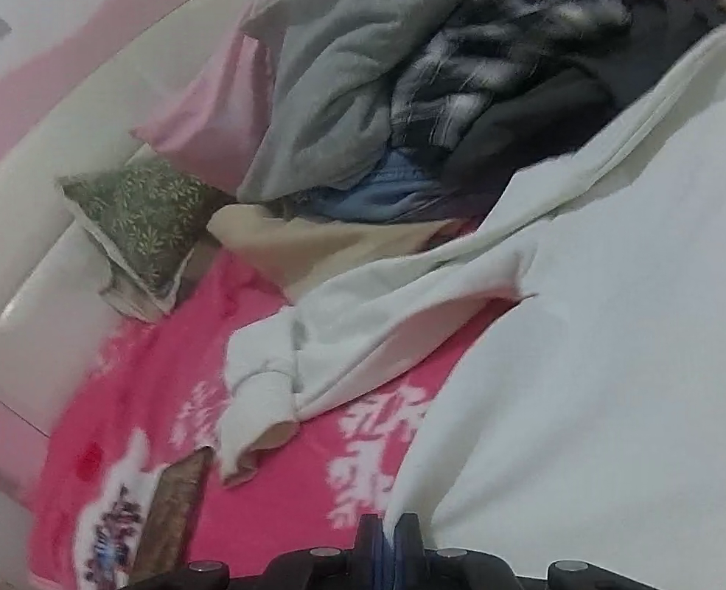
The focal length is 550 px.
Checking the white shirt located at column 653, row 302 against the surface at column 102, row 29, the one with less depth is the white shirt located at column 653, row 302.
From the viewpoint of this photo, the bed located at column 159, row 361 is 64.6 cm away.
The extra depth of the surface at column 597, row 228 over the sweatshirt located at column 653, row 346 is 7.2 cm.
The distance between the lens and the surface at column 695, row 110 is 30.4 cm.
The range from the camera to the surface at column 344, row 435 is 32.0 cm.
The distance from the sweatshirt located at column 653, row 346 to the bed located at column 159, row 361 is 57.5 cm.
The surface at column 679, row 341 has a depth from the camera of 21.0 cm.
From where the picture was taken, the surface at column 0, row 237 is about 77.9 cm away.
